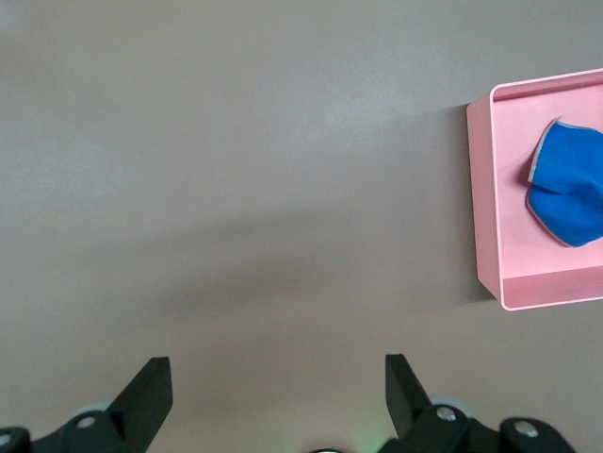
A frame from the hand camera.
From where this photo was taken, how far away is the cloth @ (x=569, y=184)? Answer in centimetres. Digits only.
53.6
I want to know how far the spot at (x=194, y=124) is from the camera. Answer in centimetres. Digits only.
59.8
Range to the spot at (x=319, y=92)? Answer in centimetres. Digits only.
58.3
